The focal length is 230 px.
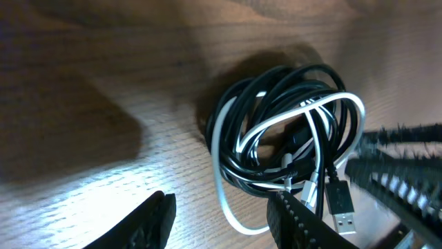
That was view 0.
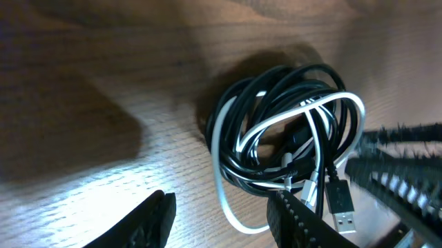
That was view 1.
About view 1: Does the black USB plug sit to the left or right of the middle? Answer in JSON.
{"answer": "right"}
